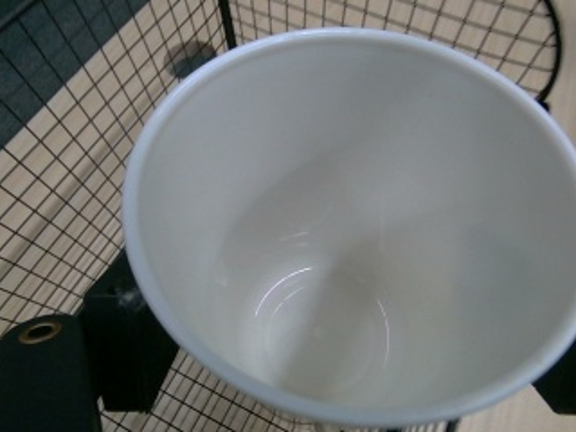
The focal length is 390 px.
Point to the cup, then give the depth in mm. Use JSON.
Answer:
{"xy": [362, 224], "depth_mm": 105}

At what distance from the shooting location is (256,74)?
6.5 cm

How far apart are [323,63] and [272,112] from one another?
0.042 feet

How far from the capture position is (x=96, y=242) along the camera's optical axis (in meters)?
0.28

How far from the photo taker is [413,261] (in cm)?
9.6

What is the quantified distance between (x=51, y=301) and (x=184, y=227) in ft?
0.82

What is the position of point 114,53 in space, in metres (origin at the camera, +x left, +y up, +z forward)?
(0.165, 0.155, 0.374)

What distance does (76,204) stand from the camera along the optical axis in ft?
0.97

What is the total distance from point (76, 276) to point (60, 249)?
26 mm

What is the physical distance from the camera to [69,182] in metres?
0.30

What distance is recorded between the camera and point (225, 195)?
8.0 centimetres

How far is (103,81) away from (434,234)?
35.8cm

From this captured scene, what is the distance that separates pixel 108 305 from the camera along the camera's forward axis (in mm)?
67

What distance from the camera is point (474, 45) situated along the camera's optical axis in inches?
14.35

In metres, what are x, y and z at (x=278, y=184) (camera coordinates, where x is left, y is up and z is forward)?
(0.002, 0.007, 0.090)

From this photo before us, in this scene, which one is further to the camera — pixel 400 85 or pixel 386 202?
pixel 386 202

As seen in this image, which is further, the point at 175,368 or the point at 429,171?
the point at 175,368

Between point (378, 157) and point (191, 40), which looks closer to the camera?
point (378, 157)
